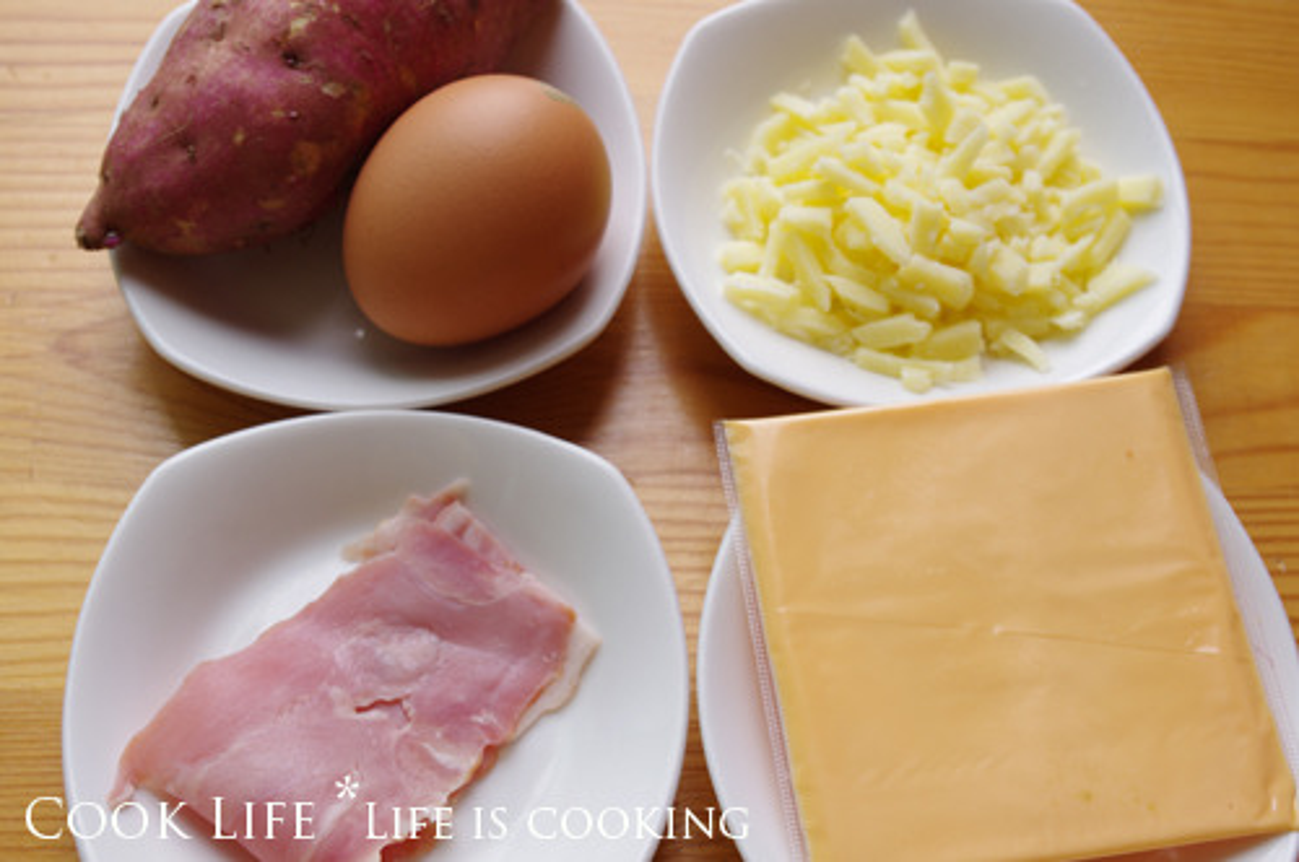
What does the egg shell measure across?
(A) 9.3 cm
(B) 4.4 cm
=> (B) 4.4 cm
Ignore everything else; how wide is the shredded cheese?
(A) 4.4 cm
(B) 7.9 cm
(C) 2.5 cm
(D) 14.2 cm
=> (B) 7.9 cm
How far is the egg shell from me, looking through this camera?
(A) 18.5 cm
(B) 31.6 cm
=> (B) 31.6 cm
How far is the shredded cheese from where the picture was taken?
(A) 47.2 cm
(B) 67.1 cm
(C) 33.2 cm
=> (C) 33.2 cm
